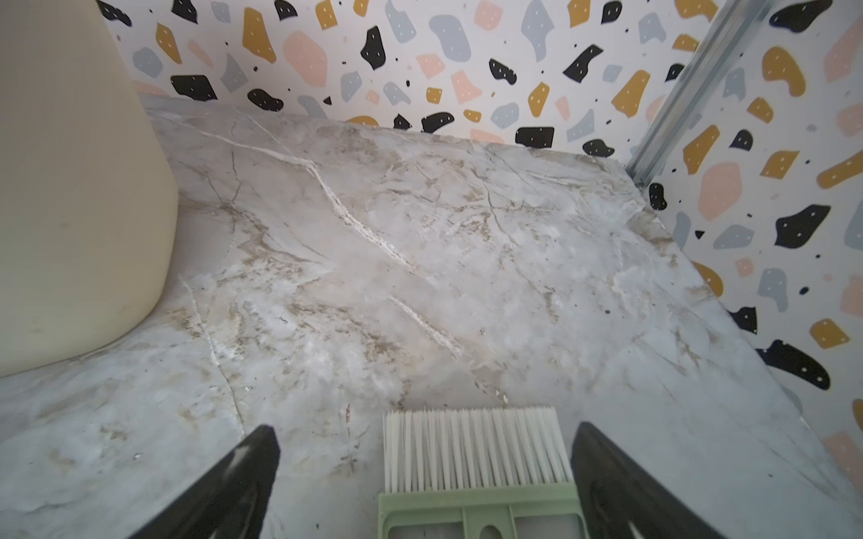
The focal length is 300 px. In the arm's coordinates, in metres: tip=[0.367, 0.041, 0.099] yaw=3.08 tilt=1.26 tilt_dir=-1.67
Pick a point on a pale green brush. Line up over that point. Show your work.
Pale green brush: pixel (478, 468)
Where the gripper would land: (402, 499)
Error right in the image ≈ 0.042 m
Error up in the image ≈ 0.015 m
Image right, in the arm's axes = (cos(yaw), sin(yaw)) = (cos(3.08), sin(3.08)) = (-0.998, 0.062)
Image up, in the arm's axes = (-sin(yaw), cos(yaw)) = (-0.062, -0.998)
Move = error right * image right + error up * image up = 0.042 * (-0.998, 0.062) + 0.015 * (-0.062, -0.998) = (-0.043, -0.012) m
Goal = tip + move = (0.367, 0.041) + (-0.043, -0.012) = (0.324, 0.029) m
Distance to move = sqrt((-0.043)^2 + (-0.012)^2) = 0.045 m
Lined up already (within 0.02 m)? 0.045 >= 0.02, so no
